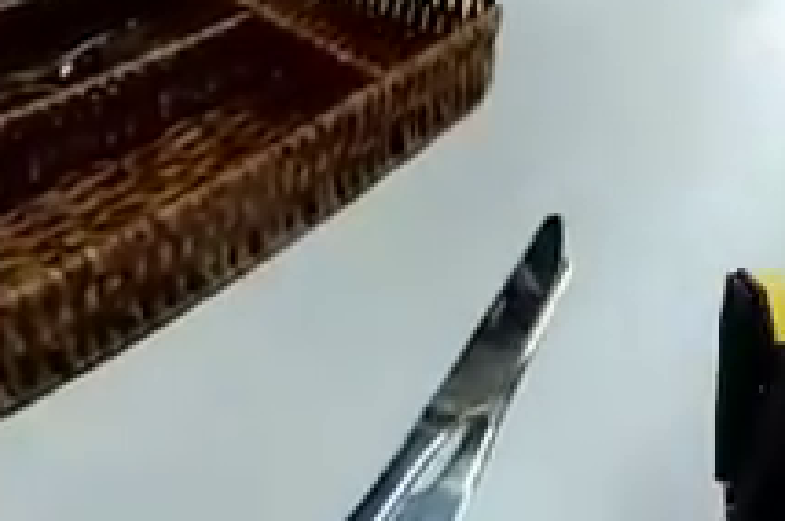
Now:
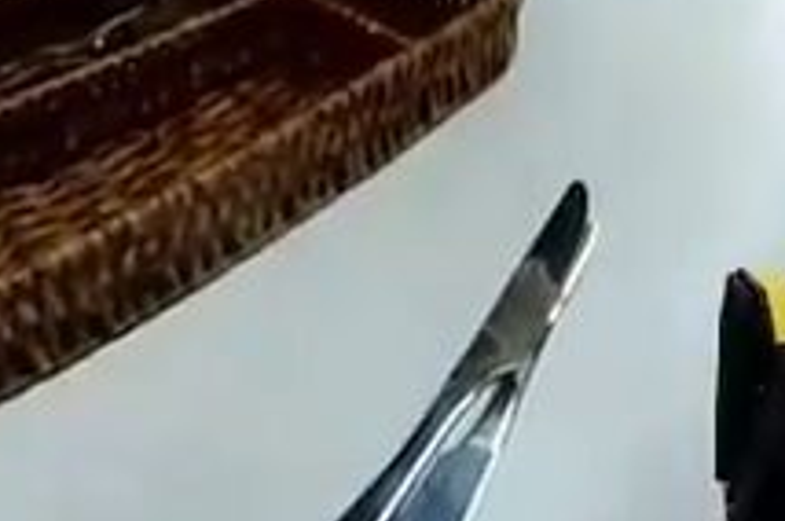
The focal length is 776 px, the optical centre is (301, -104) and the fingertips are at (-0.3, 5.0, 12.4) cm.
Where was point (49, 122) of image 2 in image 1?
[12, 153]
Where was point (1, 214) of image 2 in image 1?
out of view
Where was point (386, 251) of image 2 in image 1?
[355, 287]
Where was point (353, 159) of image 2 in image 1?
[323, 192]
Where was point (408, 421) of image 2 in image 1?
[376, 466]
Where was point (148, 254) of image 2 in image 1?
[110, 291]
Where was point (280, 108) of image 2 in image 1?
[247, 140]
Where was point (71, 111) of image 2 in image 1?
[34, 142]
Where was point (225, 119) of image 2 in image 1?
[191, 150]
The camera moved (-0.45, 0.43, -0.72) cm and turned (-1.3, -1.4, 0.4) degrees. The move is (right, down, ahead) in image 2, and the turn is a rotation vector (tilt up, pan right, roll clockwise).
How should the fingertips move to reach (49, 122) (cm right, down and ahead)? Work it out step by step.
Match in image 1: (12, 153)
Lens distortion: too large to triangulate
Depth by eye ≈ 29.6 cm
Right of the camera ≈ -10.3 cm
Down from the camera ≈ 9.2 cm
From the fingertips = (right, down, depth) - fingertips = (-10.3, 9.2, 29.6) - (-0.3, 5.0, 12.4) = (-10.0, 4.2, 17.2) cm
If I closed now, would that point be between the fingertips? no
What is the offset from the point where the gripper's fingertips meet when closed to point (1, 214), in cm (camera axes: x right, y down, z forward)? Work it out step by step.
Match in image 1: out of view, so can't triangulate
Depth by eye ≈ 27.3 cm
Right of the camera ≈ -11.9 cm
Down from the camera ≈ 12.6 cm
From the fingertips = (right, down, depth) - fingertips = (-11.9, 12.6, 27.3) - (-0.3, 5.0, 12.4) = (-11.6, 7.6, 14.9) cm
If I closed now, would that point be between the fingertips? no
